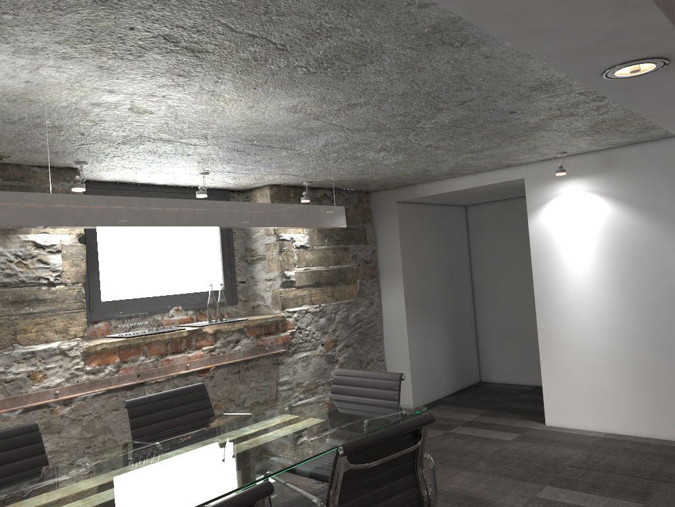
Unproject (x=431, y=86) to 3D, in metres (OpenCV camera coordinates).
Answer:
(0.40, -0.71, 2.49)

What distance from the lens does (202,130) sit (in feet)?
9.57

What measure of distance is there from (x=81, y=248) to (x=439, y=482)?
2.68m

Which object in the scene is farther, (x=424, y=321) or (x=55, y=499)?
(x=424, y=321)

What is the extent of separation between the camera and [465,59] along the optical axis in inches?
85.7

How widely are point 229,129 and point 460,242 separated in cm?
413

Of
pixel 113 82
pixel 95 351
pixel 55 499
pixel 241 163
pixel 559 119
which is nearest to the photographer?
pixel 55 499

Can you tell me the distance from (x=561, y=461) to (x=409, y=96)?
9.03 feet

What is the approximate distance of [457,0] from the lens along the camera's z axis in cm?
137

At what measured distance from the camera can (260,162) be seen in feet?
12.7

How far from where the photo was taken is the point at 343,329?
17.6 feet

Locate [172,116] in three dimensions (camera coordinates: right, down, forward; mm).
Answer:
(-743, -615, 2630)

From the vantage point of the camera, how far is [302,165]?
13.4 ft

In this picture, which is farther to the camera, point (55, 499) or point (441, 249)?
point (441, 249)

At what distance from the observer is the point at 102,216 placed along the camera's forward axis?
211 centimetres

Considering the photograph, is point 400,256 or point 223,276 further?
point 400,256

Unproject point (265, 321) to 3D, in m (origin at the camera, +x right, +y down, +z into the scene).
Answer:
(-0.57, 0.54, 4.63)

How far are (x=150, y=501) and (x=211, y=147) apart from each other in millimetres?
1998

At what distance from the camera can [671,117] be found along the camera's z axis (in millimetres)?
2836

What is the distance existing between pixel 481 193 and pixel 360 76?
3.63 metres

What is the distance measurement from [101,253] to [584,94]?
10.5 feet

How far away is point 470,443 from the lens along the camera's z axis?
14.6 ft

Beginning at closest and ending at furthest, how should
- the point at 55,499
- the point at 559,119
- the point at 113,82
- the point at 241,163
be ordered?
the point at 55,499 < the point at 113,82 < the point at 559,119 < the point at 241,163
